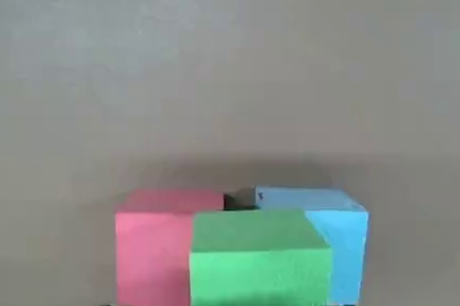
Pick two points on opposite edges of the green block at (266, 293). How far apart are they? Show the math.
Physical size ≈ 5.8 cm
Endpoints: (190, 296), (328, 291)
Size in pixels = √((328 - 190)² + (296 - 291)²) = 138 px
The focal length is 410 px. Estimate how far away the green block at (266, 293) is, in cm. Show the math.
Distance from the camera = focal length · physical size / size in pixels = 410 · 5.8 / 138 = 17.2 cm
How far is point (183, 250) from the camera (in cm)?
23.3
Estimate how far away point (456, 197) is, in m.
0.304
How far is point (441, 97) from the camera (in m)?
0.287
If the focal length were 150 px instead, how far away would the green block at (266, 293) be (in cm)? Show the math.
Distance from the camera = focal length · physical size / size in pixels = 150 · 5.8 / 138 = 6.3 cm
